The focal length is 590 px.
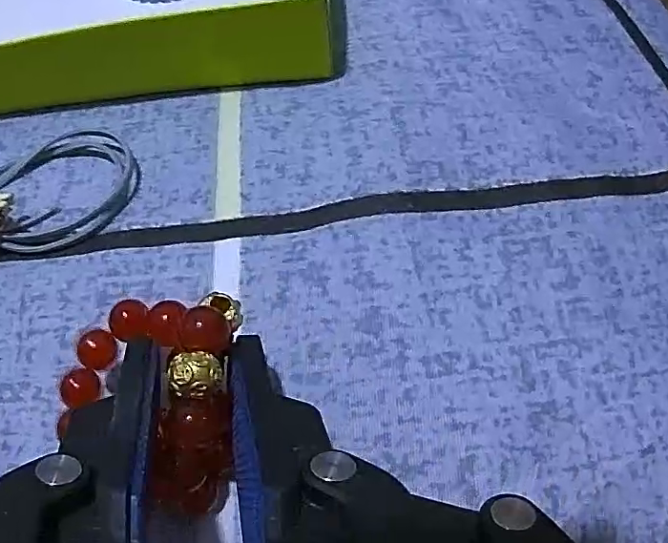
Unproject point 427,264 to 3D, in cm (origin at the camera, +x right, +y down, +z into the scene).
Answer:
(2.4, -0.1, 14.7)

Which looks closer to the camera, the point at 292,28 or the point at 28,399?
the point at 28,399

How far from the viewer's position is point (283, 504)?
0.072 meters

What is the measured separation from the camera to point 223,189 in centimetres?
16.5

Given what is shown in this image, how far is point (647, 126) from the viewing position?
6.65 inches

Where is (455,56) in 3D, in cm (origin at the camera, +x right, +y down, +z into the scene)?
(4.5, -7.1, 19.1)

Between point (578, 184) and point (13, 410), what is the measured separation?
163 millimetres

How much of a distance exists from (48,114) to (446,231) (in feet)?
0.473

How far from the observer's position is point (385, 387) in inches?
5.14

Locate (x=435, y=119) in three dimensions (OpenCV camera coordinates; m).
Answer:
(0.032, -0.045, 0.174)

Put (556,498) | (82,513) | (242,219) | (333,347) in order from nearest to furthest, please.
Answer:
(82,513)
(556,498)
(333,347)
(242,219)

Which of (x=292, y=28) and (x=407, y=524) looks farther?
(x=292, y=28)

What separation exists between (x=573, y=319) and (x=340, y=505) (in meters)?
0.088

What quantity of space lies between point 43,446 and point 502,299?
4.54 inches

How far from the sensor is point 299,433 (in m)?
0.086

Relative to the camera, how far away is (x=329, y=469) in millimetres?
78

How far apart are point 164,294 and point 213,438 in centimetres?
5.4

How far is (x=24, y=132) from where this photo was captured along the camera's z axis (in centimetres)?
18.3

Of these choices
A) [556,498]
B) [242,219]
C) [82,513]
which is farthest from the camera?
[242,219]

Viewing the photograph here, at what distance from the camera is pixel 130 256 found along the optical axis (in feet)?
0.501

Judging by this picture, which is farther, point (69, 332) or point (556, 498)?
point (69, 332)

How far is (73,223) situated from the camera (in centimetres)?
15.4

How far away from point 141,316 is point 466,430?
0.242ft
